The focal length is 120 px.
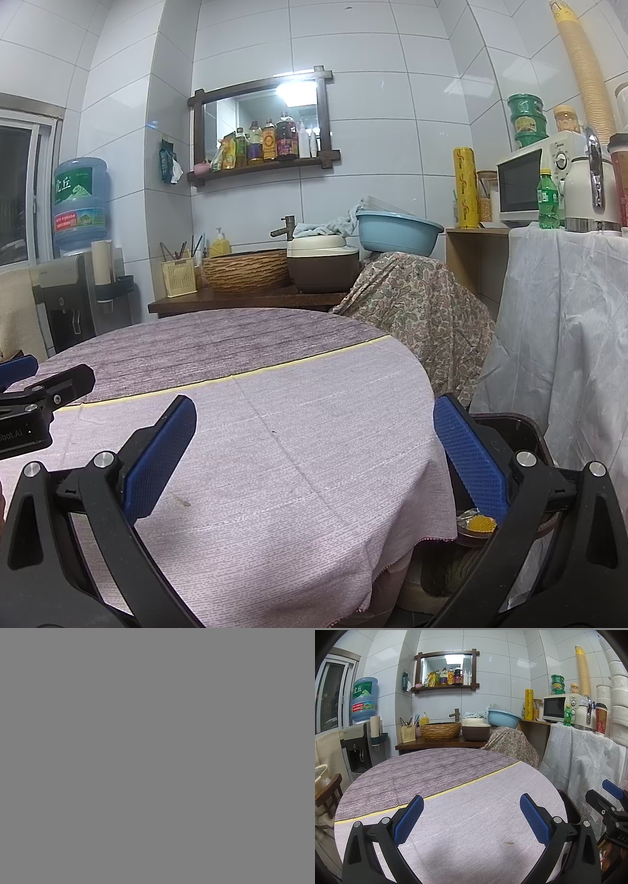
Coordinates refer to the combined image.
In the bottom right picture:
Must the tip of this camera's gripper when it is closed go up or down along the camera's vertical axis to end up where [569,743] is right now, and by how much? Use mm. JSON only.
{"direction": "up", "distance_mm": 149}

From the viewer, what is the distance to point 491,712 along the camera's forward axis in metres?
1.017

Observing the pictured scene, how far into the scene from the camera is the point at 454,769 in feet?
1.542

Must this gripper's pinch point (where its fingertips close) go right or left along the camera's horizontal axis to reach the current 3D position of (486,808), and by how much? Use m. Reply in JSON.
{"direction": "right", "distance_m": 0.036}

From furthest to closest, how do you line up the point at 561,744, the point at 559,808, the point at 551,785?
the point at 561,744 > the point at 551,785 > the point at 559,808

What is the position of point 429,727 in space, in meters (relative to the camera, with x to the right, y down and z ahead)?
(-0.344, -0.272, 0.911)

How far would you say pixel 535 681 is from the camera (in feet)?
3.535

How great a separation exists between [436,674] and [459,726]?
693mm

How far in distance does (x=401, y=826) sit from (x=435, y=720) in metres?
1.366

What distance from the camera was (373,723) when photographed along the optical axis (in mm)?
651

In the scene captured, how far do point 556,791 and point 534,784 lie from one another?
88 millimetres

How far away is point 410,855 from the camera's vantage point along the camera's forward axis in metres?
0.138

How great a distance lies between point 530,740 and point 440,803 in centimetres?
143.5

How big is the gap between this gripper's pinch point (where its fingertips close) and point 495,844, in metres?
0.133

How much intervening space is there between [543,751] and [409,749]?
4.339 ft

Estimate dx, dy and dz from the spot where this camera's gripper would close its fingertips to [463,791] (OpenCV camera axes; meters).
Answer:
(-0.024, 0.053, 0.203)

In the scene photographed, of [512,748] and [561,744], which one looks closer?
[561,744]

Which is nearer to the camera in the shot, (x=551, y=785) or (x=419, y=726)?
(x=551, y=785)

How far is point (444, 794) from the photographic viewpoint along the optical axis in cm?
31.7

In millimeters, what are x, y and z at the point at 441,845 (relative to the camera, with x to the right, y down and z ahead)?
(-55, 151, 172)

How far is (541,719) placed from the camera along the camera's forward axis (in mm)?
1024

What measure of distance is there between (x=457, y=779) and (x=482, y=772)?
4.04 inches

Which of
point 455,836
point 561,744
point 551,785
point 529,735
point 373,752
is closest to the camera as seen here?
point 455,836

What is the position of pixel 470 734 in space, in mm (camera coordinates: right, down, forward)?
(-15, -211, 920)

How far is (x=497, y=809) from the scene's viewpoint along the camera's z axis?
26.7 centimetres

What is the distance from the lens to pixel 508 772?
45.1 cm
